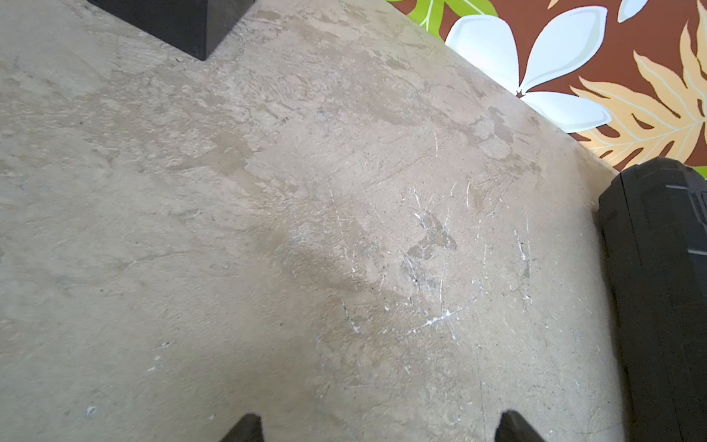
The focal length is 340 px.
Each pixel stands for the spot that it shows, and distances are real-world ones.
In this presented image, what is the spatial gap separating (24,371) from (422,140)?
0.850 feet

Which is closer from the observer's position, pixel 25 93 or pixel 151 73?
pixel 25 93

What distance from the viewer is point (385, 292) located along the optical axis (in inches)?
7.81

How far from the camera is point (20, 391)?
0.126m

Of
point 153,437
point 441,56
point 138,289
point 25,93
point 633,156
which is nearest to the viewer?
point 153,437

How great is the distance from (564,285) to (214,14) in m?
0.306

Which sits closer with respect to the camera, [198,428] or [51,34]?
[198,428]

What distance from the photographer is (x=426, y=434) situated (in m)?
0.165

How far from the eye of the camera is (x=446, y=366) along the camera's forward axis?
188mm

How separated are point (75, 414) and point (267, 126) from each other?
16.3 centimetres

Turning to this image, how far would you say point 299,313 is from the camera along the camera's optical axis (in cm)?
17.4

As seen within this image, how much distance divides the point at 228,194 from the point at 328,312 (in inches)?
3.18

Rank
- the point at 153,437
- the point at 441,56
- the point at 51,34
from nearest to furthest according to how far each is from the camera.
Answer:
the point at 153,437, the point at 51,34, the point at 441,56

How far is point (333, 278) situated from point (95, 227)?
0.358 feet

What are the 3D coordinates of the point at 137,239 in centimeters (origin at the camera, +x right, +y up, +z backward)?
(-9.7, -0.9, -16.6)

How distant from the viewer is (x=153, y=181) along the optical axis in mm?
182

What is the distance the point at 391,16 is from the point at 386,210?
0.787ft

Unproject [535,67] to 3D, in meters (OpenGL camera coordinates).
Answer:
(0.225, 0.176, -0.409)

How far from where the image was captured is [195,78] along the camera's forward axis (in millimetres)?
226

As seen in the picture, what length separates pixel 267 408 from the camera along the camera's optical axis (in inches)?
5.84

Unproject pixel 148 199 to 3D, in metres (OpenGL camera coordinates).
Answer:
(-0.098, 0.009, -0.177)

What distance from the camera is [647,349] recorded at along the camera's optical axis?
218 millimetres

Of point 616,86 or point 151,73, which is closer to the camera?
point 151,73
